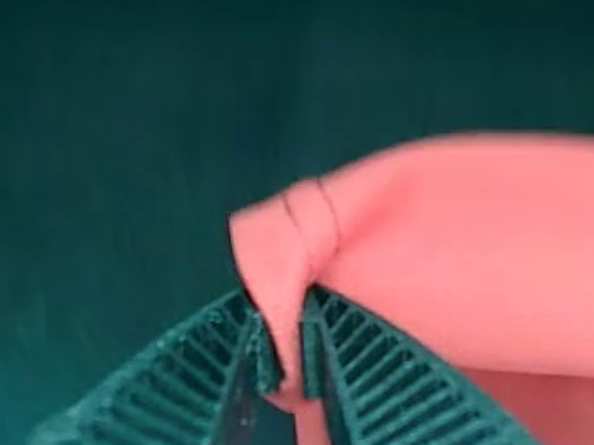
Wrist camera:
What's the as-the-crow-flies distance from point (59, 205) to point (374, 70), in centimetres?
around 8.2 cm
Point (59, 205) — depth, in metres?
around 0.186 m
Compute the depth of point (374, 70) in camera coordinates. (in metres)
around 0.181 m
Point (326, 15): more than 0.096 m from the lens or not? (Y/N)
Y
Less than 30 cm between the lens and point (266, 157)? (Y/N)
Y
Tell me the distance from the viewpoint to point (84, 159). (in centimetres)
around 18.7 cm
